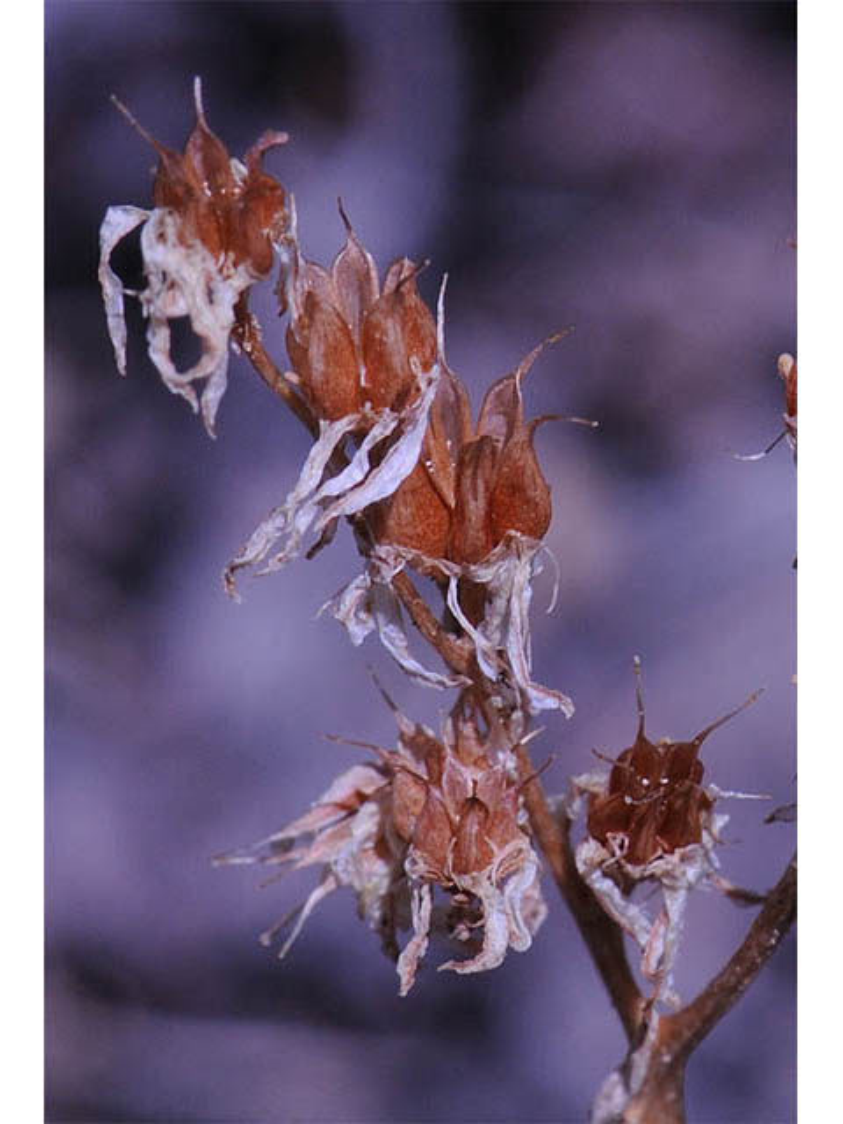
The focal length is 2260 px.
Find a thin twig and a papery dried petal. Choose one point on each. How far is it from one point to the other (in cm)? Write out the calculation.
Thin twig: at (583, 903), depth ≈ 8.5 cm
Papery dried petal: at (192, 301), depth ≈ 7.8 cm
Difference in the image plane ≈ 2.6 cm
Depth difference = 8.5 - 7.8 = 0.7 cm
Straight-line distance = sqrt(difference in the image plane^2 + depth difference^2) = sqrt(2.6^2 + 0.7^2) = 2.7 cm
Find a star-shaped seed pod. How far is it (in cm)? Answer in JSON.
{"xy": [197, 250], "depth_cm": 7.8}
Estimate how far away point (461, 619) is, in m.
0.079
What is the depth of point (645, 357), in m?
0.096
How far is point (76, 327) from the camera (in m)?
0.096
